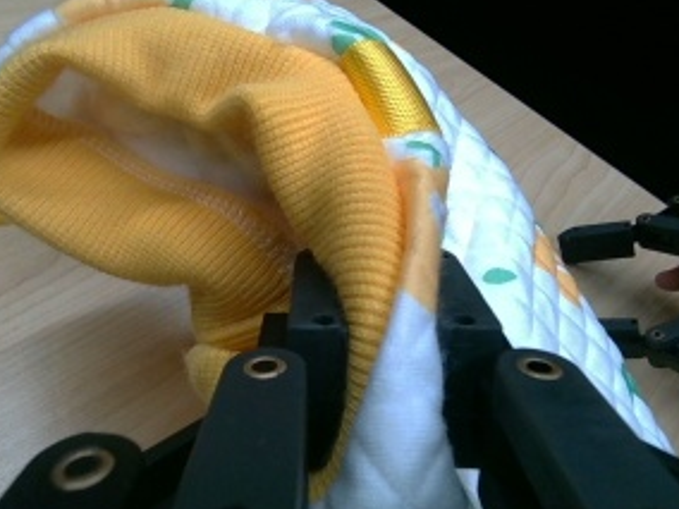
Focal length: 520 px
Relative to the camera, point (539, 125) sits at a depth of 43.1 cm.
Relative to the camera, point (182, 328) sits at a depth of 23.0 cm.
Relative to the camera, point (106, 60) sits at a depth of 9.3 cm.
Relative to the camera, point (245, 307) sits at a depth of 11.8 cm.
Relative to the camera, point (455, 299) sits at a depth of 8.5 cm.
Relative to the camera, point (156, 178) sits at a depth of 11.9 cm.
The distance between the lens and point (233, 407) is 6.2 cm.
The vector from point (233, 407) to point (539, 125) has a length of 42.7 cm.
